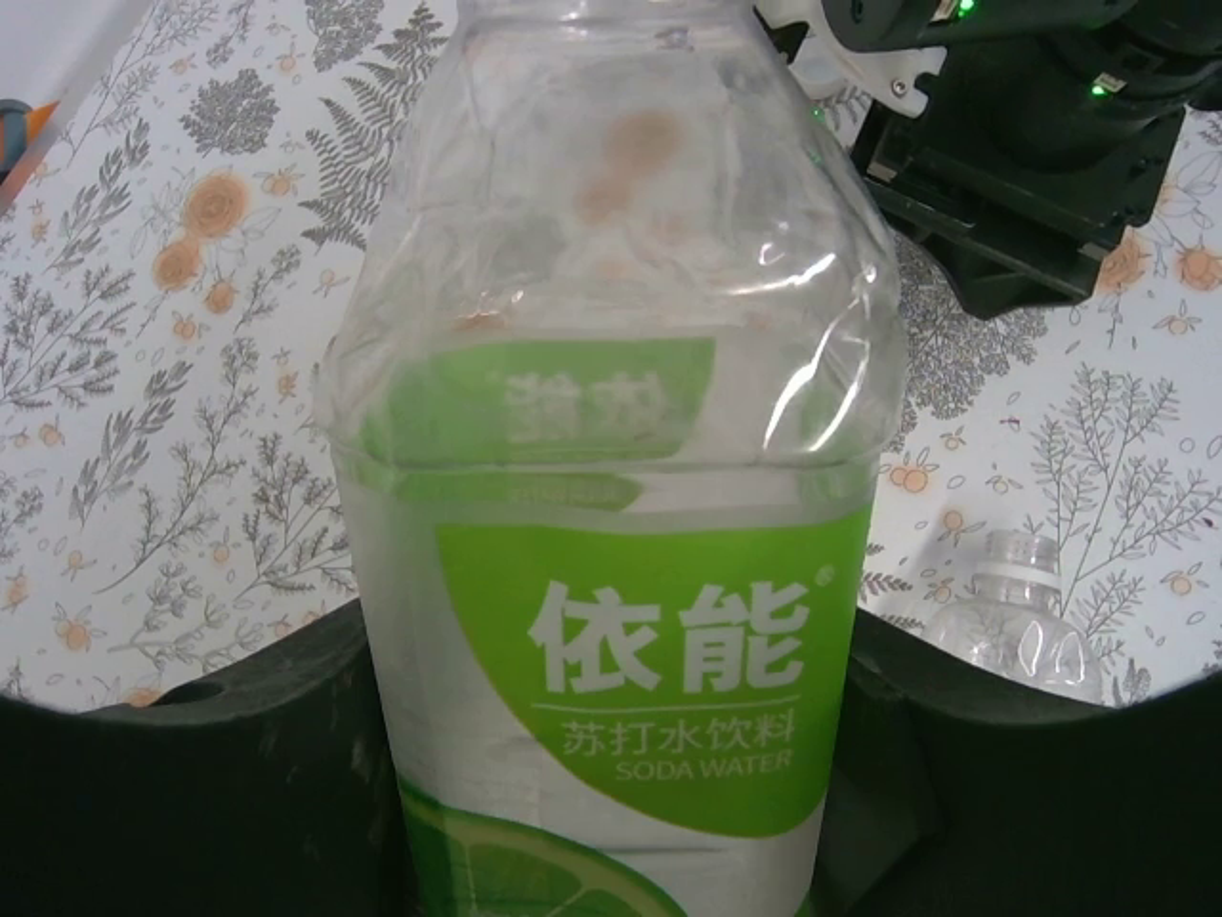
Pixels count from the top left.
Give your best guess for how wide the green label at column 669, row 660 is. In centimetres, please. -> About 3.5 cm
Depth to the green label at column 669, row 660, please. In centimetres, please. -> About 6.8 cm
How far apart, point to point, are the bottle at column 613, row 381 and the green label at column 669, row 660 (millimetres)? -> About 26 mm
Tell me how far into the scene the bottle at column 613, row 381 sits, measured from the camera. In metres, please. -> About 0.065 m
